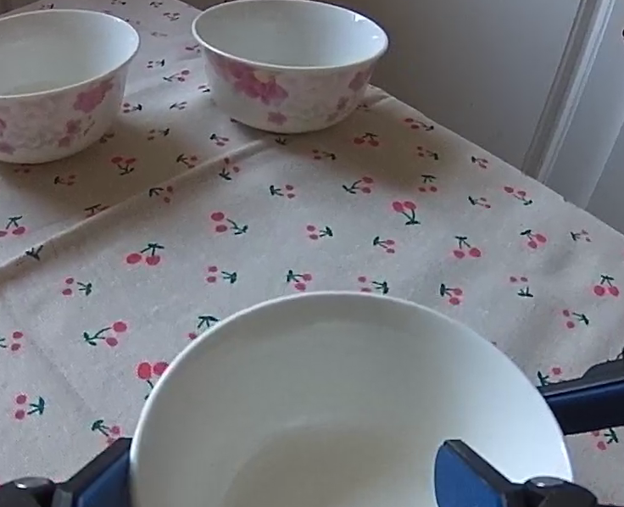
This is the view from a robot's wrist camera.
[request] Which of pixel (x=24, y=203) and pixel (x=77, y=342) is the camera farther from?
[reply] pixel (x=24, y=203)
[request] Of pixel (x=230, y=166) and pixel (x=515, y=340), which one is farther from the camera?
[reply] pixel (x=230, y=166)
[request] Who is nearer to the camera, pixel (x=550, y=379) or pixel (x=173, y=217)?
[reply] pixel (x=550, y=379)
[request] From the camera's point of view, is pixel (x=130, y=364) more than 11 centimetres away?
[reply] Yep.
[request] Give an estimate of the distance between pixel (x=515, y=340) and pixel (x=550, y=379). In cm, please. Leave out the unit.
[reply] 2.3
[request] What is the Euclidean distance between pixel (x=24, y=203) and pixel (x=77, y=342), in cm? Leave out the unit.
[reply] 9.9
